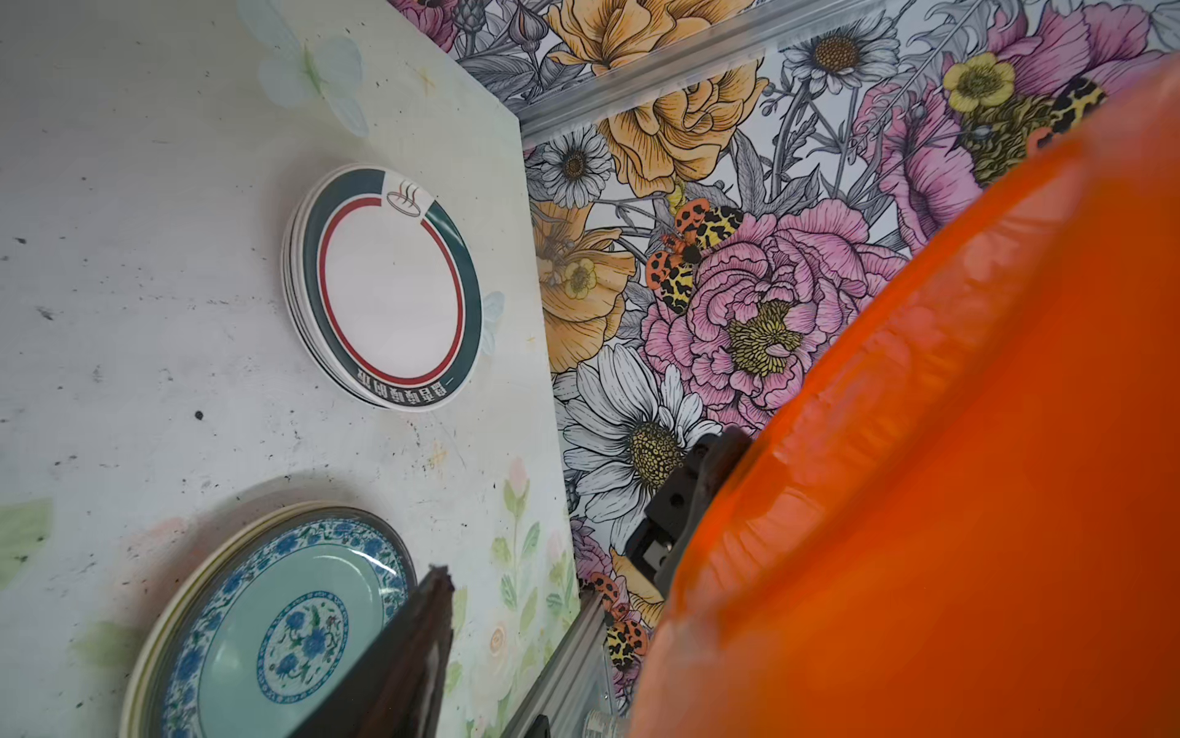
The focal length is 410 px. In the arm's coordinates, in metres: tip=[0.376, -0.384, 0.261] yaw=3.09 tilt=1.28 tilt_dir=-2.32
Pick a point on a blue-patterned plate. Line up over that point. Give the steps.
Blue-patterned plate: at (281, 632)
Where the gripper would land: (84, 562)
Error right in the picture ~ 0.089 m
Error up in the picture ~ -0.041 m
Picture right, in the arm's axes = (cos(yaw), sin(yaw)) = (cos(3.09), sin(3.09)) = (-0.999, 0.052)
Picture up, in the arm's axes = (-sin(yaw), cos(yaw)) = (-0.052, -0.999)
Move = error right * picture right + error up * picture up = 0.089 * (-0.999, 0.052) + (-0.041) * (-0.052, -0.999) = (-0.087, 0.046) m
New position = tip + move = (0.376, -0.384) + (-0.087, 0.046) = (0.289, -0.338) m
Distance to move = sqrt((-0.087)**2 + 0.046**2) = 0.098 m
Lined up before moving (within 0.02 m)? 0.098 >= 0.02, so no
